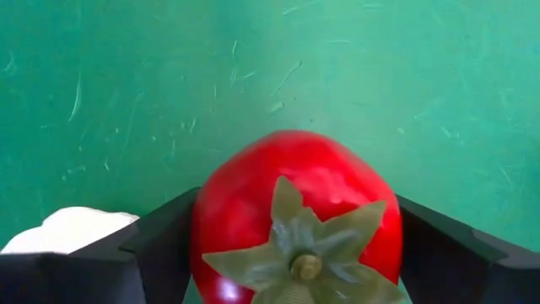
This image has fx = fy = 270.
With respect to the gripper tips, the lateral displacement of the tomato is 0.3 inches to the right.
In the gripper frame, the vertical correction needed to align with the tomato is 0.9 inches up.
